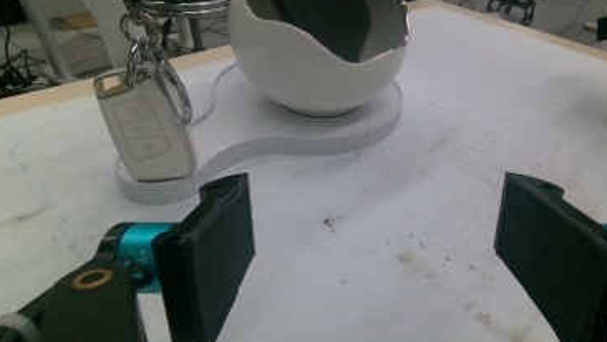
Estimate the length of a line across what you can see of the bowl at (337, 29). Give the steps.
Real span ≈ 12.1 cm
Opposite edges: (234, 54), (403, 54)
Apparent span = 403 - 234 = 169 px
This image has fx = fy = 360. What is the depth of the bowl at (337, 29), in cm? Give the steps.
Depth = focal length * real span / apparent span = 360 * 12.1 / 169 = 25.8 cm
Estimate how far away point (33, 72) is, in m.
1.50
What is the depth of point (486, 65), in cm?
44.8
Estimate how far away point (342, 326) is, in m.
0.17
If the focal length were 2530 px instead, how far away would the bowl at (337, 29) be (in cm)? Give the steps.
Depth = focal length * real span / apparent span = 2530 * 12.1 / 169 = 181.1 cm
